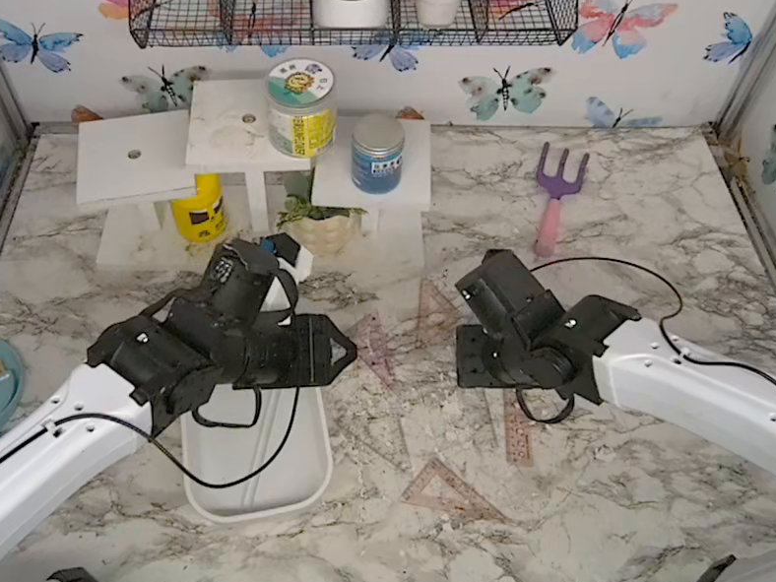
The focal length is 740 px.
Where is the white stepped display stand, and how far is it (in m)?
(128, 168), 0.976 m
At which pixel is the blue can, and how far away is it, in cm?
(377, 142), 88.7 cm
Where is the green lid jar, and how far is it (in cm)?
(302, 97), 83.4 cm
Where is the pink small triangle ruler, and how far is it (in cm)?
(477, 504), 85.7 cm
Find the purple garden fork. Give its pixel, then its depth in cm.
(558, 185), 116.1 cm
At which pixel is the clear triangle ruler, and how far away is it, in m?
(387, 434), 0.909 m
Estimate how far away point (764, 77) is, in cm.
116.3
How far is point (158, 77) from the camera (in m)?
1.206
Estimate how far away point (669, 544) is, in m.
0.829
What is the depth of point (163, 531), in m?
0.836
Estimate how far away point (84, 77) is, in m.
1.196
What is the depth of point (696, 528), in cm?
84.0
